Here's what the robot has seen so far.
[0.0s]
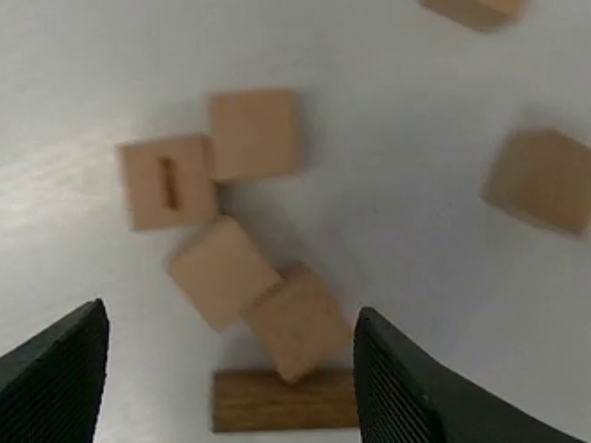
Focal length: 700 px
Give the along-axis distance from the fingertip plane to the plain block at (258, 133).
98 mm
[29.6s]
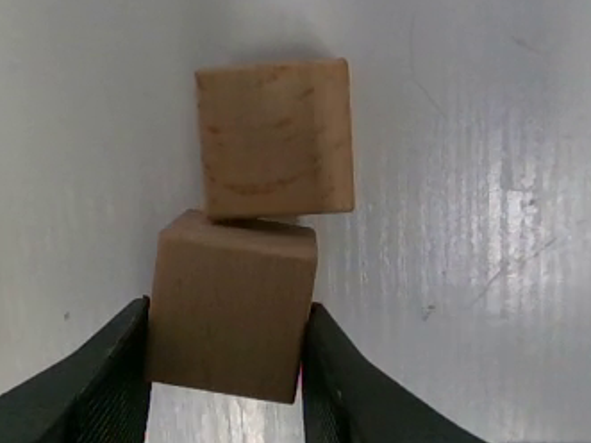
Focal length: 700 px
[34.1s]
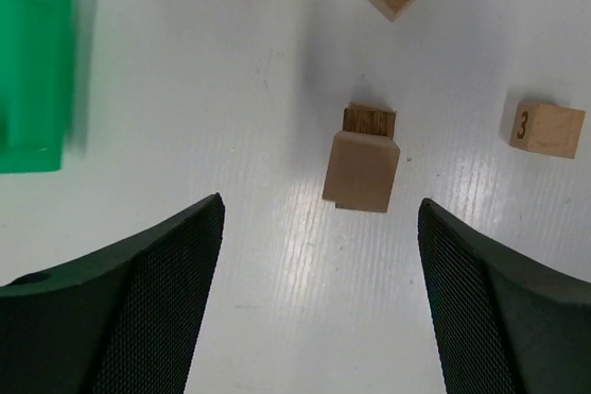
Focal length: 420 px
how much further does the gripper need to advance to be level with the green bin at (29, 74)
113 mm
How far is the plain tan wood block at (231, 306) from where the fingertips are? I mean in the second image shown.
13 mm
